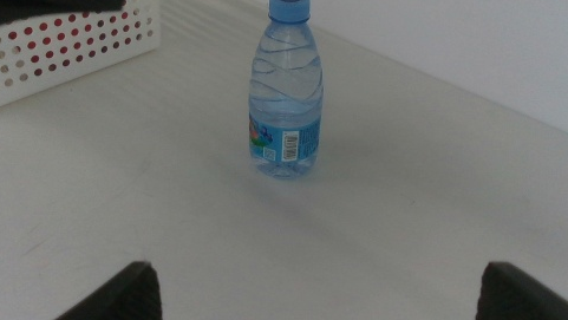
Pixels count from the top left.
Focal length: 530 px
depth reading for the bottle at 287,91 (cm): 42.7
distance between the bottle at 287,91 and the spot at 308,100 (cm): 2.2
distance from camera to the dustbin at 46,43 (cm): 55.1
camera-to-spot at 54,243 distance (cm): 42.4
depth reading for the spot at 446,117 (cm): 57.8
